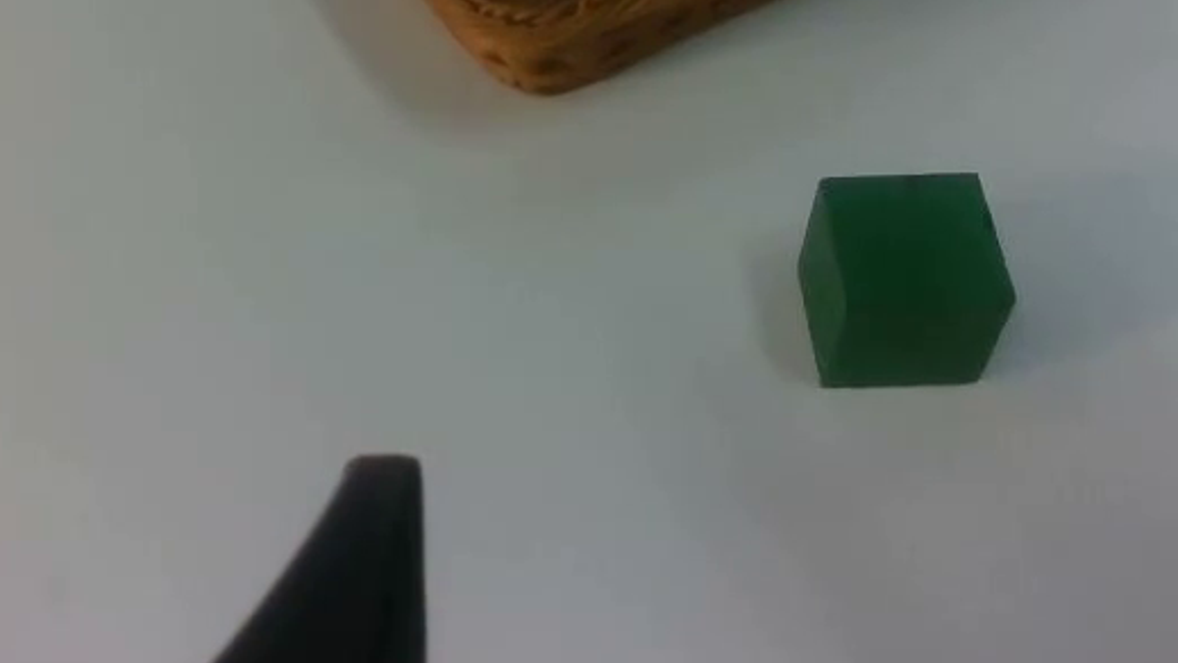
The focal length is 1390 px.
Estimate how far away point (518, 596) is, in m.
0.411
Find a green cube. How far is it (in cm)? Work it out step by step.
Pixel: (902, 282)
Edges: (903, 174), (910, 385)
Size in the image = √((910 - 903)² + (385 - 174)²) = 211 px
Physical size ≈ 6.7 cm
Depth = focal length × physical size / size in the image = 1390 × 6.7 / 211 = 44.1 cm
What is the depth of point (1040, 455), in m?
0.434
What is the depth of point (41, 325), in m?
0.478
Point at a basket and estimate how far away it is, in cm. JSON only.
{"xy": [634, 30], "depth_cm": 51.4}
